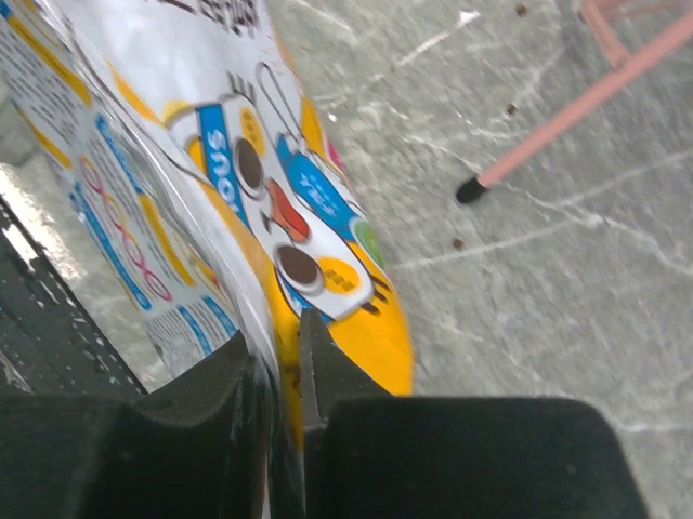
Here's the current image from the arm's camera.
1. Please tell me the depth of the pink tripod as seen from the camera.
32.0 centimeters
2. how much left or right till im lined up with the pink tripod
Right 21.1 centimeters
